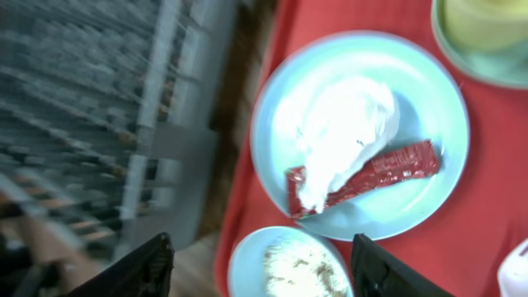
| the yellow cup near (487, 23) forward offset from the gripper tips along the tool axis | 4 inches |
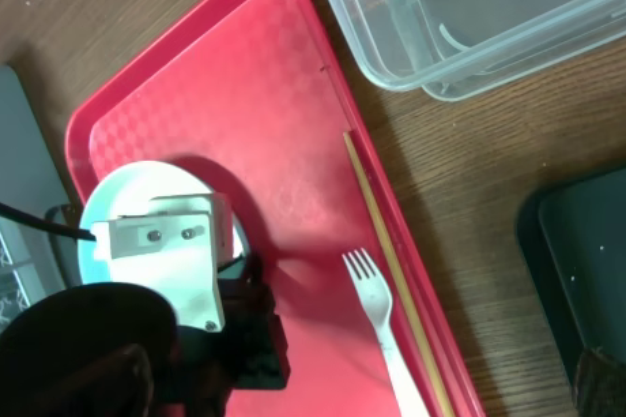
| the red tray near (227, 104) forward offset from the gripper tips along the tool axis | 11 inches |
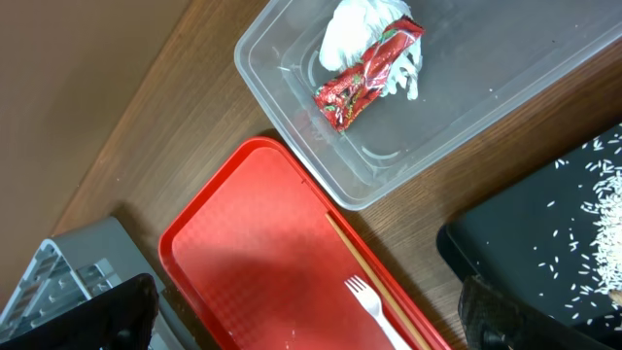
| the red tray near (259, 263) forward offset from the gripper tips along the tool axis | 11 inches |
